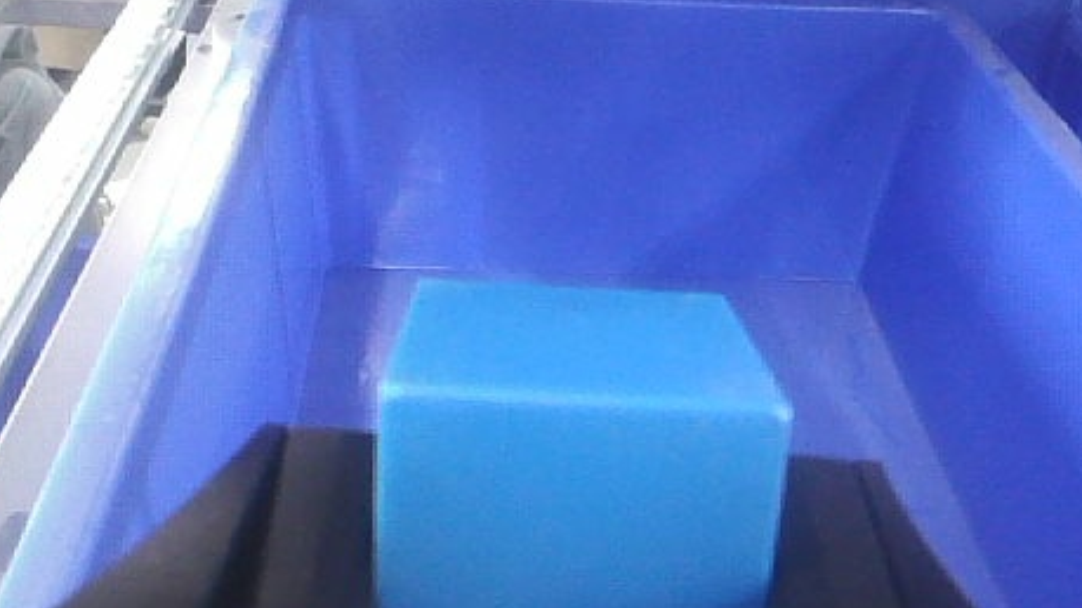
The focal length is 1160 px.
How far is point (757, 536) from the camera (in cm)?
9.7
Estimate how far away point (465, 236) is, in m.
0.651
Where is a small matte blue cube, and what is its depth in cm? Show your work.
Pixel: (583, 446)
Endpoints: (378, 510), (776, 527)
Size in the image = sqrt((776 - 378)^2 + (527 - 510)^2) = 398 px
Real size ≈ 3.3 cm
Depth = focal length * real size / size in the image = 1160 * 3.3 / 398 = 9.6 cm
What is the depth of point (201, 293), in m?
0.375
